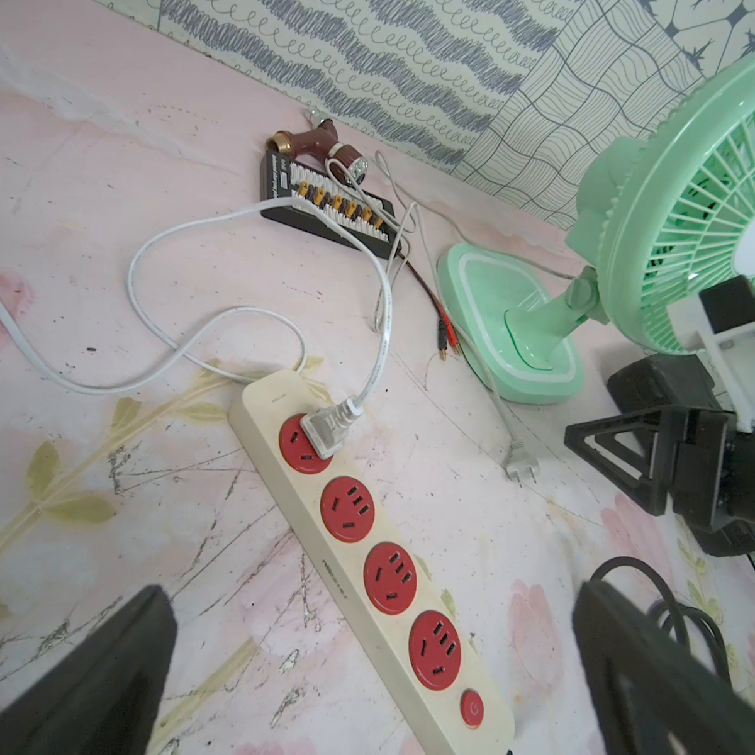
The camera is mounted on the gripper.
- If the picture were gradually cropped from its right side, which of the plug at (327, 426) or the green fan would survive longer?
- the plug
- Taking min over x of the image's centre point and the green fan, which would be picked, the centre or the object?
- the centre
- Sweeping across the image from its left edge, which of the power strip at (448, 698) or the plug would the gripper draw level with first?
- the plug
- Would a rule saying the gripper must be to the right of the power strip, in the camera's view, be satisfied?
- no
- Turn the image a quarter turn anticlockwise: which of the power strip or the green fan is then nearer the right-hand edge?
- the power strip
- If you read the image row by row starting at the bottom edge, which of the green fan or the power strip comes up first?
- the power strip
